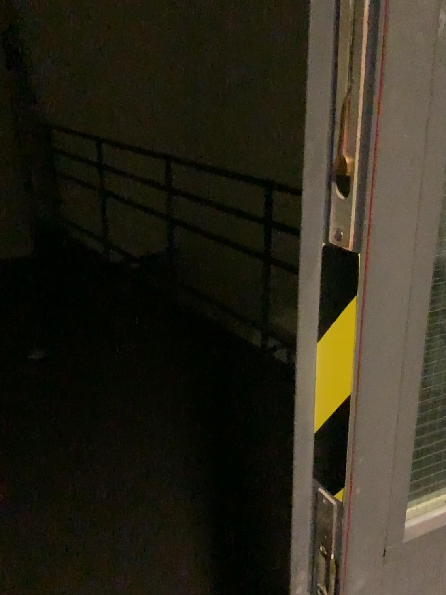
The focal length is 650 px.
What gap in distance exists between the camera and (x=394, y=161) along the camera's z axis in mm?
496

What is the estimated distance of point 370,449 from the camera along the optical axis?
571mm

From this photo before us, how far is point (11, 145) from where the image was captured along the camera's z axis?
458cm

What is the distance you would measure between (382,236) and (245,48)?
15.0 ft

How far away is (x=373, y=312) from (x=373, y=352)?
0.03 metres

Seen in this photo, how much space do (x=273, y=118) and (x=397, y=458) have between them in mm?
4326

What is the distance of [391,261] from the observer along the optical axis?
522 mm

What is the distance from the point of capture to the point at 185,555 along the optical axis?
6.59ft

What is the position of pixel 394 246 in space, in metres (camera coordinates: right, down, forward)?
(0.14, -0.04, 0.52)

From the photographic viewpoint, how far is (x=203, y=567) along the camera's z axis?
1963 millimetres

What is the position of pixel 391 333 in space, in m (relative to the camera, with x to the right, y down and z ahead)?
(0.14, 0.03, 0.54)

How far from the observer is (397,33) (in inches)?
17.6

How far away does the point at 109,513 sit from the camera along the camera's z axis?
2187mm

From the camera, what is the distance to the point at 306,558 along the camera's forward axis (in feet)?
2.09

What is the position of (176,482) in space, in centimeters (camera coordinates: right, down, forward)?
(-17, 67, 234)
